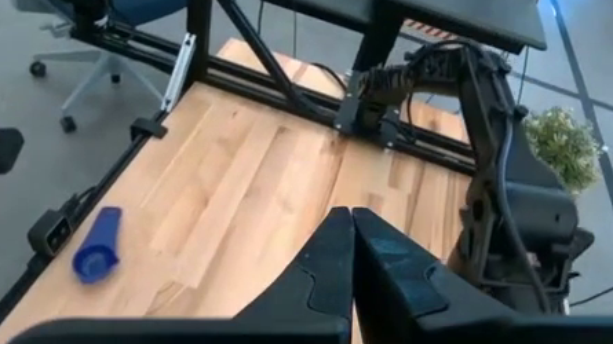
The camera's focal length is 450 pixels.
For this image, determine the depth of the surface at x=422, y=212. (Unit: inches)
32.0 in

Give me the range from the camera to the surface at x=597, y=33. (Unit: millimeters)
3848 mm

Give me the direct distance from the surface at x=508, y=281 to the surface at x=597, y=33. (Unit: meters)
4.467 m

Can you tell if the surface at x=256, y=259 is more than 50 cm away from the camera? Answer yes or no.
yes

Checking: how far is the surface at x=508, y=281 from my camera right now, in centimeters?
34.7 cm

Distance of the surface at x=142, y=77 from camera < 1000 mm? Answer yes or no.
no

